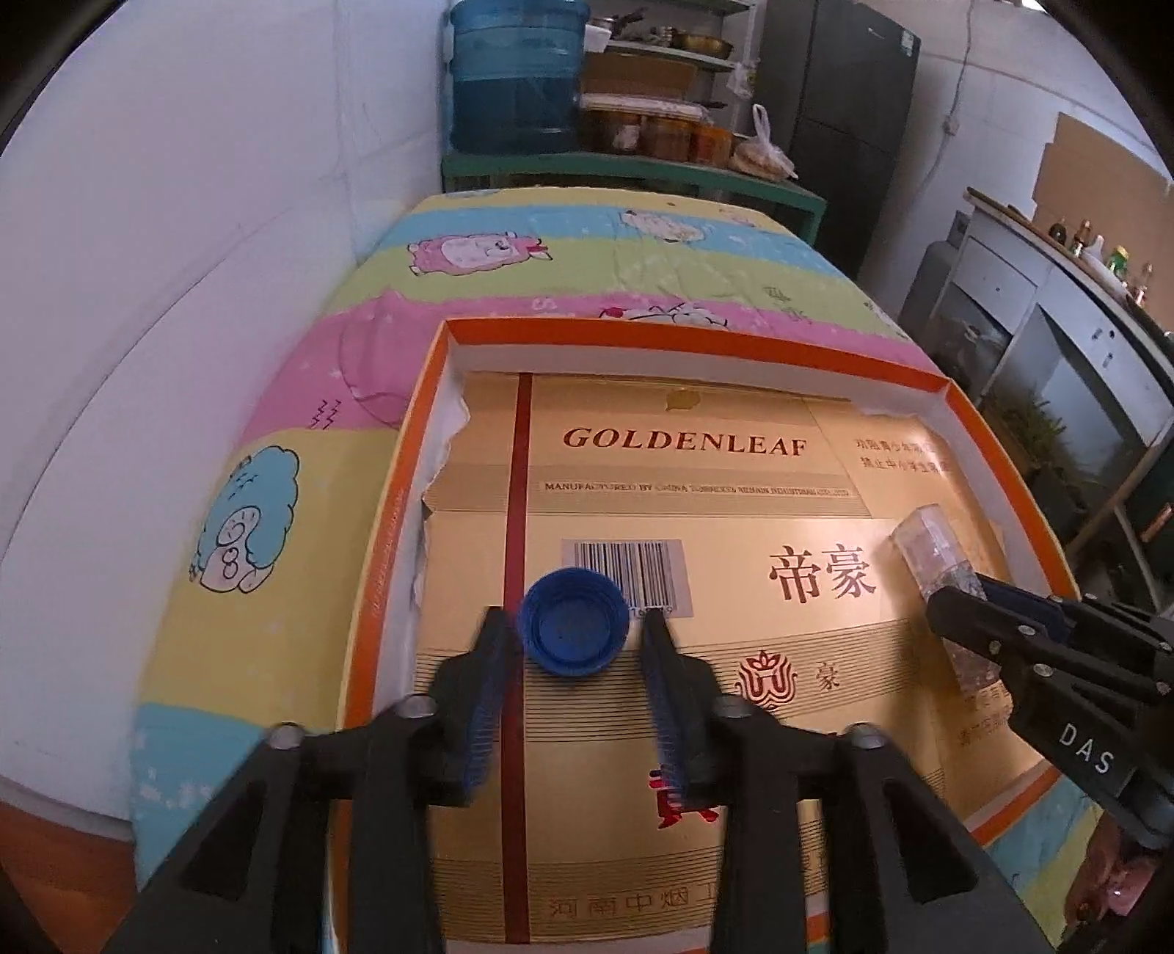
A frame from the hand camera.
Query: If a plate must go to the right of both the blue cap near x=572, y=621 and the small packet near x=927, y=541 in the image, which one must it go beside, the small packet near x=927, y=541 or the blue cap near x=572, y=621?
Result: the small packet
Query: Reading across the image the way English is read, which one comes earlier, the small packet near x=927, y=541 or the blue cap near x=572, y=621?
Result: the blue cap
